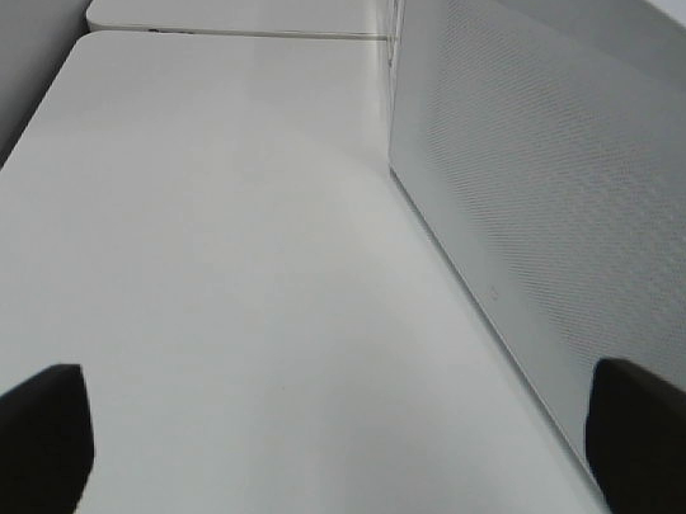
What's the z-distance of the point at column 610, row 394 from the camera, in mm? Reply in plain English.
The range from the camera to the point at column 610, row 394 is 113 millimeters.
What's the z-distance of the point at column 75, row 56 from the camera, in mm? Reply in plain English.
The range from the camera to the point at column 75, row 56 is 581 millimeters.
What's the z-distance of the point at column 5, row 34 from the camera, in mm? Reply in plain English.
The range from the camera to the point at column 5, row 34 is 519 millimeters.
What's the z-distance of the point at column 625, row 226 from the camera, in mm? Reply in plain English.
The range from the camera to the point at column 625, row 226 is 256 millimeters.
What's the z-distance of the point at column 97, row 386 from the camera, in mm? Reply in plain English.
The range from the camera to the point at column 97, row 386 is 351 millimeters.
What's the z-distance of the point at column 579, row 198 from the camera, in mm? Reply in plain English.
The range from the camera to the point at column 579, row 198 is 279 millimeters.
